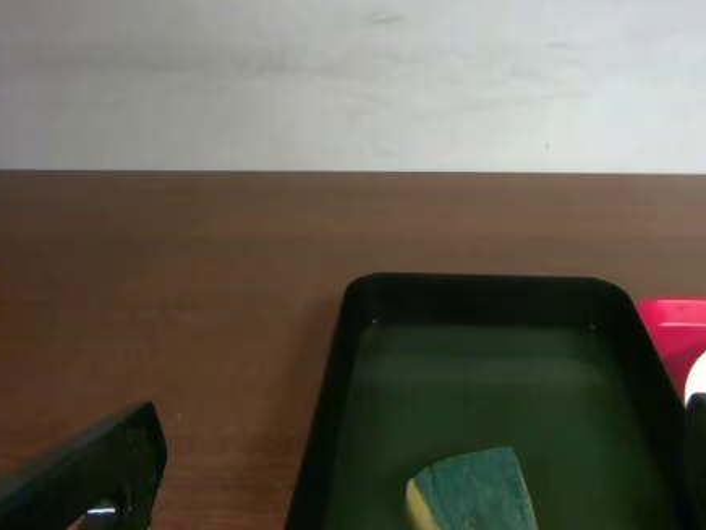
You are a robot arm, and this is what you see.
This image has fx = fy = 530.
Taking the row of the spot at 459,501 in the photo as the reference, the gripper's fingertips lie above it.
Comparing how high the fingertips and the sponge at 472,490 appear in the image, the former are higher.
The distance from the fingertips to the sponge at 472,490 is 15.9 cm.
